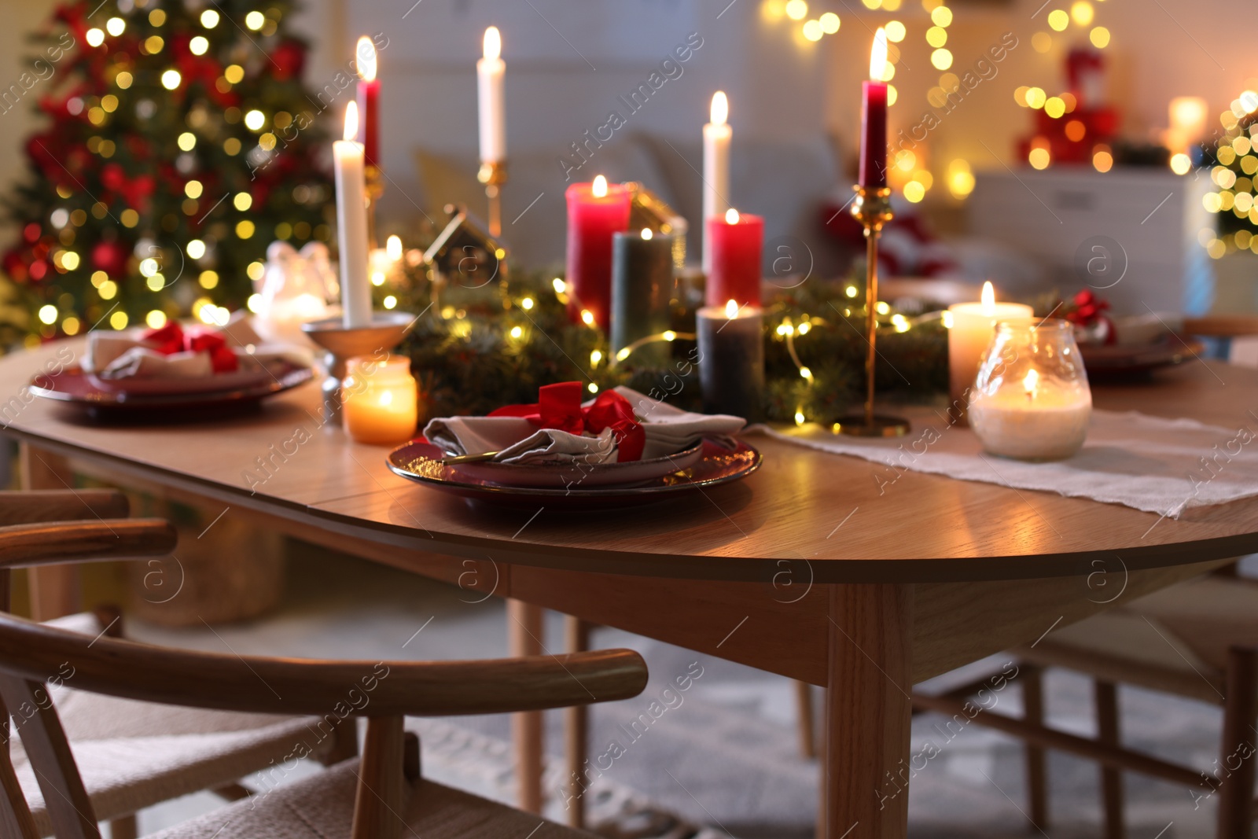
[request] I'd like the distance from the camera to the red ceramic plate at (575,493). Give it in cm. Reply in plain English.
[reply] The distance from the camera to the red ceramic plate at (575,493) is 133.6 cm.
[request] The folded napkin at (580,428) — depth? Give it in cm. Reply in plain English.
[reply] Relative to the camera, the folded napkin at (580,428) sits at a depth of 139.5 cm.
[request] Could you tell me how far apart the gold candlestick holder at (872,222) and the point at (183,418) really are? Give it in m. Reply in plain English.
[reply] Measured in 3D, the distance from the gold candlestick holder at (872,222) to the point at (183,418) is 0.635 m.
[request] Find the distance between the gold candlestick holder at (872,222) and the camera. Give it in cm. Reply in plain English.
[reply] In this image, the depth of the gold candlestick holder at (872,222) is roughly 156.6 cm.
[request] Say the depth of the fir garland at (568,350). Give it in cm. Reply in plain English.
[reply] From the lens, the fir garland at (568,350) is about 161.2 cm away.
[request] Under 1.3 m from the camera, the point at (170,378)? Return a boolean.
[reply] false
